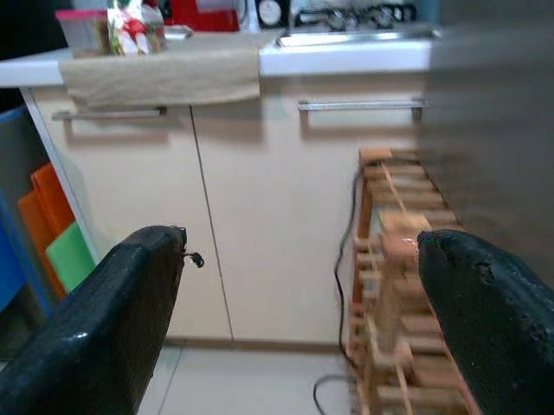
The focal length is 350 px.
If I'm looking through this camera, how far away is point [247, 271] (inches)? Roughly 31.4 inches.
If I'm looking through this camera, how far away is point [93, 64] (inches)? Roughly 22.4 inches.
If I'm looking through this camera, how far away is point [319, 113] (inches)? Roughly 23.2 inches.
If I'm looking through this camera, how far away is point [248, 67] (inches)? Roughly 21.3 inches.
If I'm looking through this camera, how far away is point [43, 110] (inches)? Roughly 25.1 inches.
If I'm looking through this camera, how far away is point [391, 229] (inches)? Roughly 15.6 inches.
